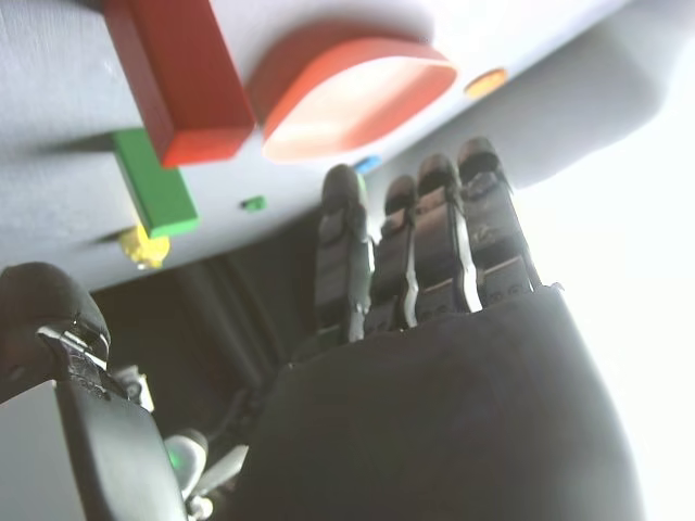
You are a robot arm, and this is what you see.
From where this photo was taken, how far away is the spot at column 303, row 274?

Roughly 874 mm.

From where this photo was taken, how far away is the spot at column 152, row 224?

Roughly 223 mm.

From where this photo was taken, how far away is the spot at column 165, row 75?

Roughly 118 mm.

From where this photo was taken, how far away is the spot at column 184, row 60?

Roughly 122 mm.

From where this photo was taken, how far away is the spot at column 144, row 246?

Roughly 428 mm.

